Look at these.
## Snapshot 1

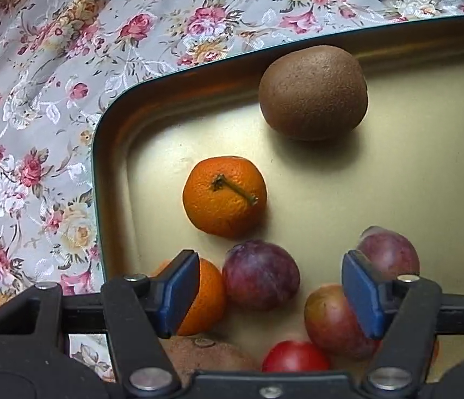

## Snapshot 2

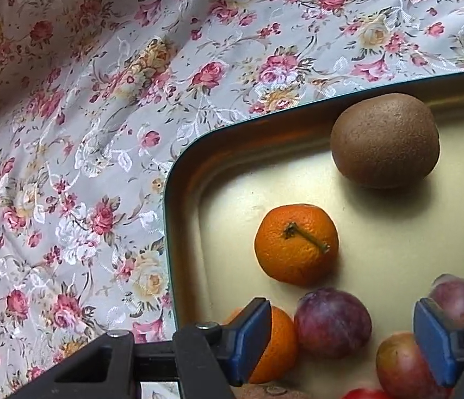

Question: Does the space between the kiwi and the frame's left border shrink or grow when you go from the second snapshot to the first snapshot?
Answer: shrink

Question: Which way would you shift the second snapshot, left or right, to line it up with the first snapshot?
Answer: left

